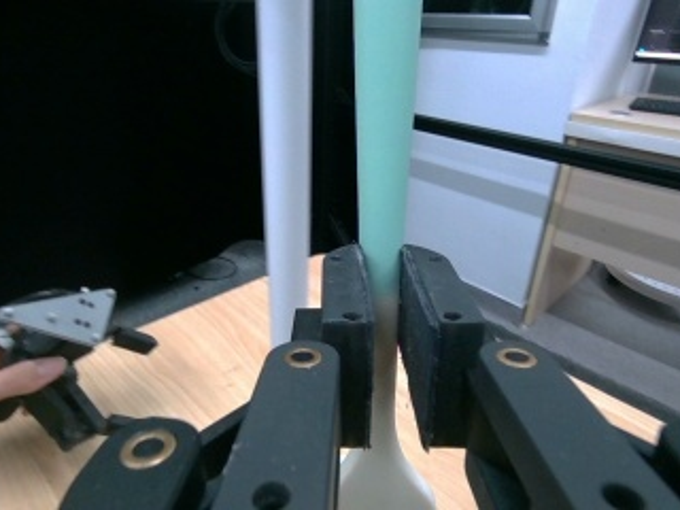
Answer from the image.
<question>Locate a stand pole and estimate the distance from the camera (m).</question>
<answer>[285, 149], 0.18 m</answer>
